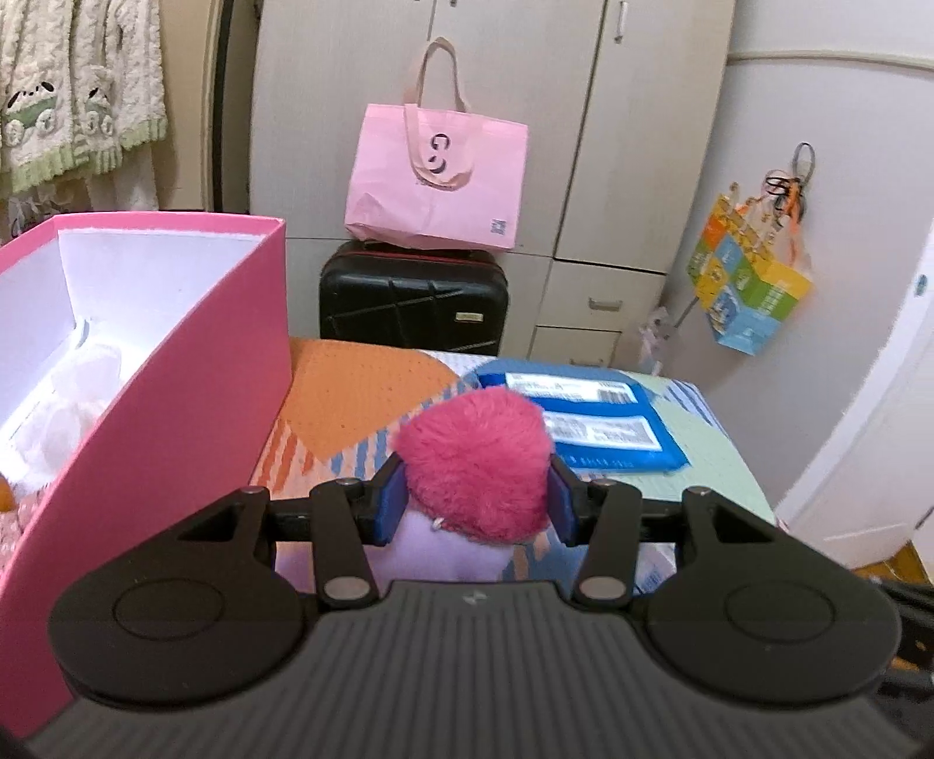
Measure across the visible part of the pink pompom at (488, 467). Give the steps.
True span ~ 4.9 cm
Edges: (412, 494), (552, 446)
Span in pixels = sqrt((552 - 412)**2 + (494 - 446)**2) = 148 px
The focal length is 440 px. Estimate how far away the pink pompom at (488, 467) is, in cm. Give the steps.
Distance = focal length * true span / span in pixels = 440 * 4.9 / 148 = 14.6 cm
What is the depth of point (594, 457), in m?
0.241
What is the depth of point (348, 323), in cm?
77.6
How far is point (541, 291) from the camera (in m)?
1.061
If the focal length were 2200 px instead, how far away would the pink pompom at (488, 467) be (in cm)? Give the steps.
Distance = focal length * true span / span in pixels = 2200 * 4.9 / 148 = 72.8 cm
